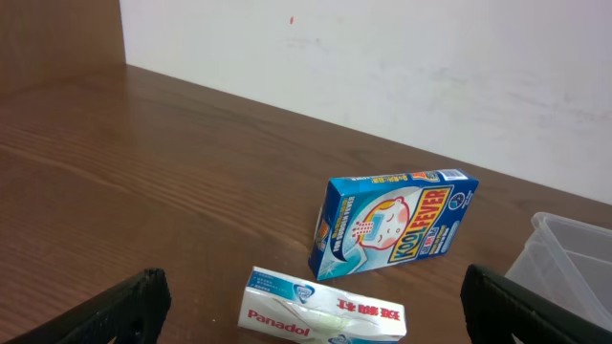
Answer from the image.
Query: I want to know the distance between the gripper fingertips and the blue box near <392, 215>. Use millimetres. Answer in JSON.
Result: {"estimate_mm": 213}
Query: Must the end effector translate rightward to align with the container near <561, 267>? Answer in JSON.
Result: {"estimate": true}
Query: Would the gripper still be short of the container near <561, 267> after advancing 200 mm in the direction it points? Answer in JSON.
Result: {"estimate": false}
